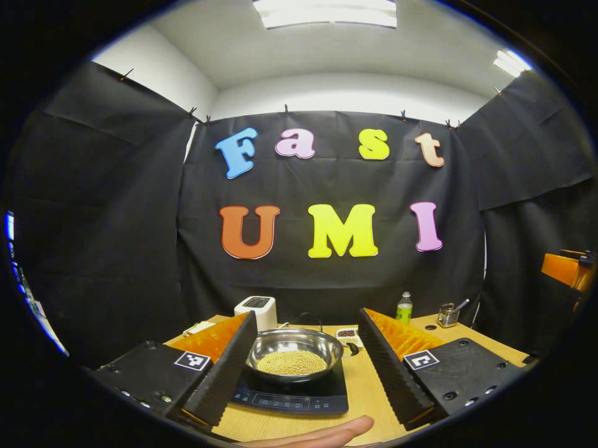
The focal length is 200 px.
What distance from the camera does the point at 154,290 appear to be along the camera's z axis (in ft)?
2.40

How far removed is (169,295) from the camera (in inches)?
31.65

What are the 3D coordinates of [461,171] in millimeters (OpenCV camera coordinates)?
(978, -374, 871)

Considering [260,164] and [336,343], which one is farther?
[260,164]

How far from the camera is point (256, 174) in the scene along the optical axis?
1.05 metres

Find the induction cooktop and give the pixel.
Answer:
[288,395]

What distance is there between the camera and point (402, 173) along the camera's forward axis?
3.174ft

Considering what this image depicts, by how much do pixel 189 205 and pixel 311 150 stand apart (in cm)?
78.4

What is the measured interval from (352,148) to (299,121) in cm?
40.5

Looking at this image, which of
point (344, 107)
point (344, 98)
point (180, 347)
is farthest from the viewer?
point (344, 98)

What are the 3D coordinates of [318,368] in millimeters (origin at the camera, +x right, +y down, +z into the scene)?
(42, 420, 379)

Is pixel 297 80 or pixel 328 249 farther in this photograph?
pixel 297 80

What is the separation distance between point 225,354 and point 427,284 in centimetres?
102.3

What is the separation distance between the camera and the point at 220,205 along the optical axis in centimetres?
101.4

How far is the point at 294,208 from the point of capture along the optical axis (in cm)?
99.9

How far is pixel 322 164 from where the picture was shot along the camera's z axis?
1.04 metres

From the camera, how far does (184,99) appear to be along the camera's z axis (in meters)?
1.24

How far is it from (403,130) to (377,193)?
1.881 ft
